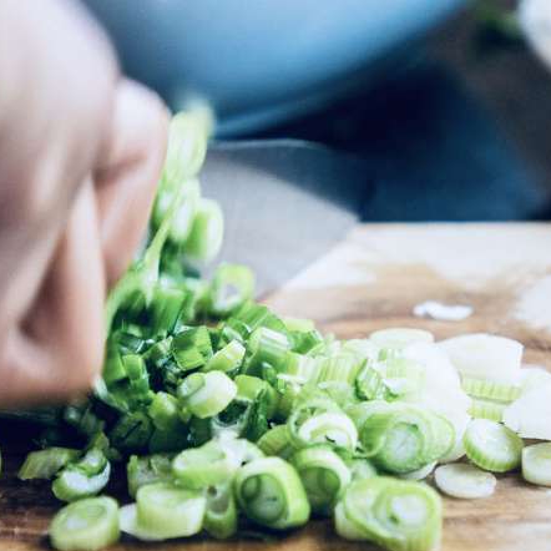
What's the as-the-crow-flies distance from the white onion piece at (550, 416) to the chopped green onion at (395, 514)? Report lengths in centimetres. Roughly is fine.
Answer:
5
